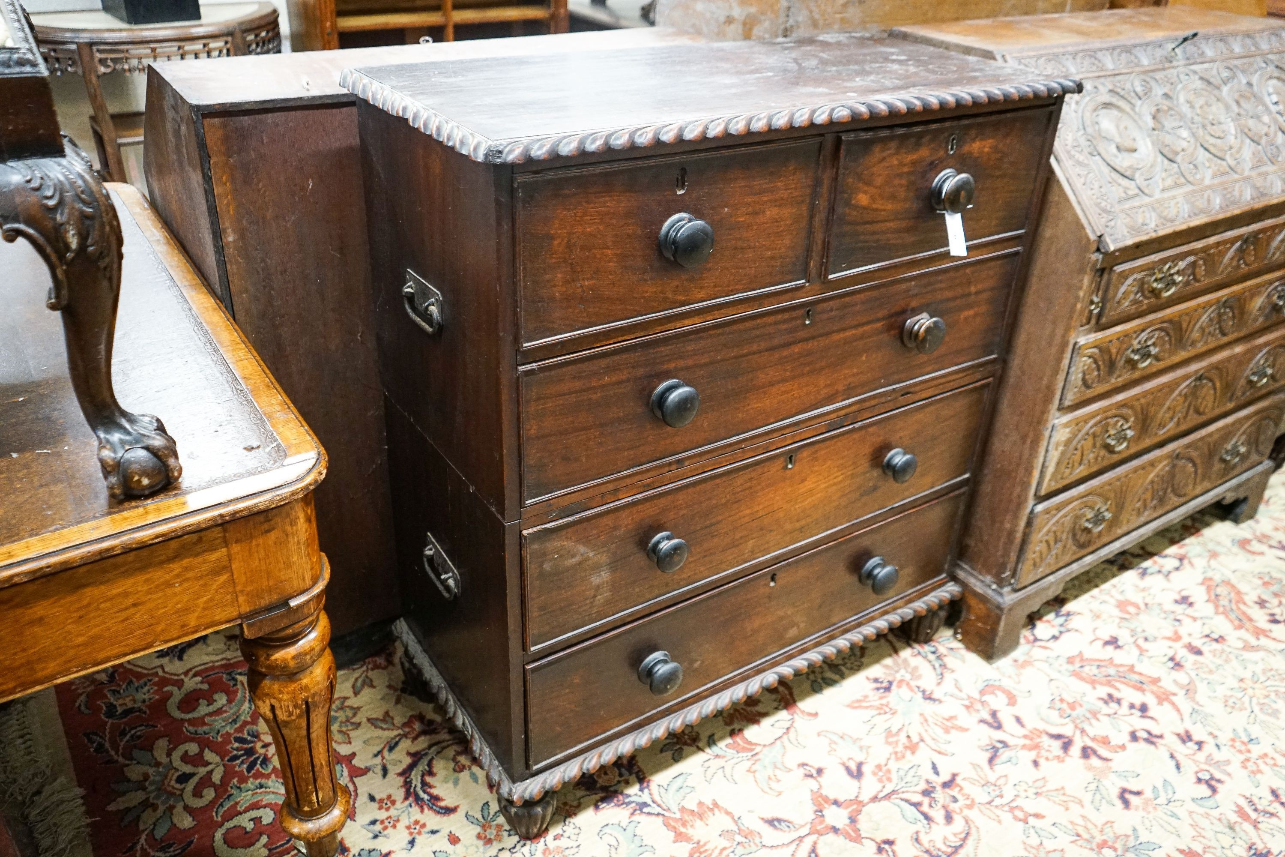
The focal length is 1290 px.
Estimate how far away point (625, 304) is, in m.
1.71
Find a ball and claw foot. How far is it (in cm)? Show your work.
Position in the image: (136, 455)
Edges: (112, 419), (158, 489)
Size in pixels = sqrt((158 - 112)^2 + (489 - 419)^2) = 84 px
True size ≈ 9.0 cm
Distance from the camera = focal length * true size / size in pixels = 1290 * 9.0 / 84 = 138.2 cm
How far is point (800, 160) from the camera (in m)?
1.77
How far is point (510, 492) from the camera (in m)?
1.74
